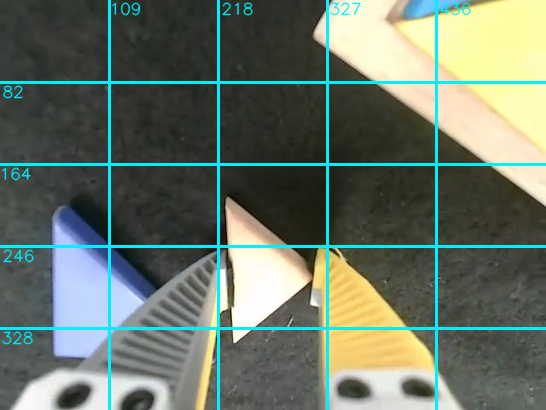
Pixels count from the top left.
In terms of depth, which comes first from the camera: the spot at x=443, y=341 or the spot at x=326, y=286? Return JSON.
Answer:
{"result": "spot at x=326, y=286"}
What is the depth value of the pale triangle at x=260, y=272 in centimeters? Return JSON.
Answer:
{"result_cm": 11.1}
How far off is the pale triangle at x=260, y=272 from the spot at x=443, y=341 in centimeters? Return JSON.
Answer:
{"result_cm": 8.0}
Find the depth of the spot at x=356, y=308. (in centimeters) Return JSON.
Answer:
{"result_cm": 9.6}
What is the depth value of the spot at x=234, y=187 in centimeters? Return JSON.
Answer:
{"result_cm": 10.2}
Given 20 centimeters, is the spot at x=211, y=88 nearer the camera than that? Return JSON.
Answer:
{"result": true}
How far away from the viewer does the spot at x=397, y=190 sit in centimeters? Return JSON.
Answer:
{"result_cm": 10.9}
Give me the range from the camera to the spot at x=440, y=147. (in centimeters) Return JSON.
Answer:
{"result_cm": 10.4}
